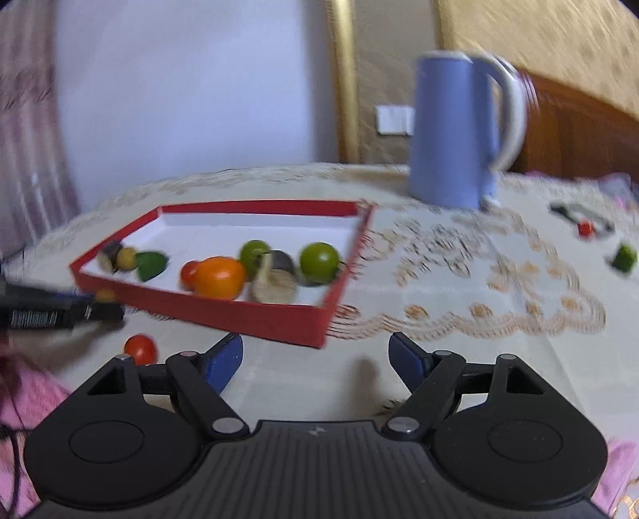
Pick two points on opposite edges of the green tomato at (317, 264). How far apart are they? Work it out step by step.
True size ~ 3.4 cm
Edge pixels: (313, 282), (324, 242)
Size in the image = sqrt((324 - 313)**2 + (282 - 242)**2) = 41 px
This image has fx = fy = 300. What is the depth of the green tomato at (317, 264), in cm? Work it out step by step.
Distance from the camera = focal length * true size / size in the image = 300 * 3.4 / 41 = 24.9 cm
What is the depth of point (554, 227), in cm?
31.9
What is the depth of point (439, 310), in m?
0.21
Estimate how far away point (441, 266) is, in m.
0.26
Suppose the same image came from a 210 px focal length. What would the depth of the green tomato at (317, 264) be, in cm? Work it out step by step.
Distance from the camera = focal length * true size / size in the image = 210 * 3.4 / 41 = 17.4 cm
